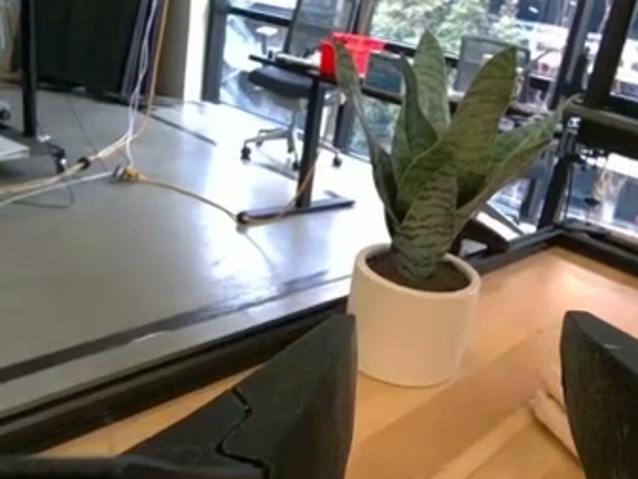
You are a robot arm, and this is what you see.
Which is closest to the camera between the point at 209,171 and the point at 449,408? the point at 449,408
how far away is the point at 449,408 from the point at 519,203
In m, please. 2.49 m
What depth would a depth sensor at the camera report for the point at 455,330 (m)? 0.43 m
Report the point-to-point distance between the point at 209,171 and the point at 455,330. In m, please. 3.35 m
